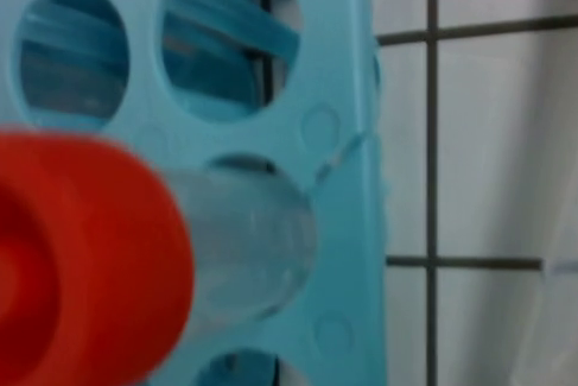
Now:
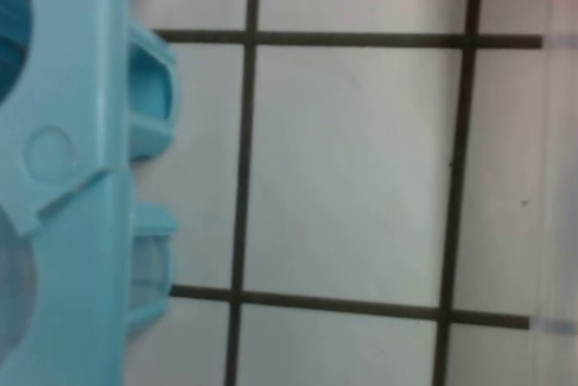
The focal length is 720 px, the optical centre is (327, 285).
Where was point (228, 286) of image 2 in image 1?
[424, 254]
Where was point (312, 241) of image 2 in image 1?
[497, 208]
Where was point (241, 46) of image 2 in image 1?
[424, 44]
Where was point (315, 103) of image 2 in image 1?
[493, 86]
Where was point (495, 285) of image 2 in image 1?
out of view
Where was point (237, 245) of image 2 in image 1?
[430, 217]
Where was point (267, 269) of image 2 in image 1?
[458, 235]
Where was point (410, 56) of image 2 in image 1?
out of view
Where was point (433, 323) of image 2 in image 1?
out of view
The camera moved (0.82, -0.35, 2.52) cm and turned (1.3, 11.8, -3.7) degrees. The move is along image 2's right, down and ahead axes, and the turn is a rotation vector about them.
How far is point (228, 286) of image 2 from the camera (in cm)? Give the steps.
In image 1: (424, 254)
Lens distortion: small
Without the rotation = (424, 254) rotated by (-1.3, -11.8, 3.7) degrees = (276, 272)
Shift in x = 276 - 228 = 48 px
Pixels from centre = 276 - 327 = -51 px
Depth = (focal length × move right - pixels from centre × move ahead) / shift = (720 × 0.82 - (-51) × 2.52) / 48 = (590.4 - (-128.52)) / 48 = 718.92 / 48 = 15.0 cm
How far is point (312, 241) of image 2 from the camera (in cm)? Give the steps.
In image 1: (497, 208)
Lens distortion: small
Without the rotation = (497, 208) rotated by (-1.3, -11.8, 3.7) degrees = (349, 232)
Shift in x = 349 - 312 = 37 px
Pixels from centre = 349 - 327 = 22 px
Depth = (focal length × move right - pixels from centre × move ahead) / shift = (720 × 0.82 - 22 × 2.52) / 37 = (590.4 - 55.44) / 37 = 534.96 / 37 = 14.5 cm
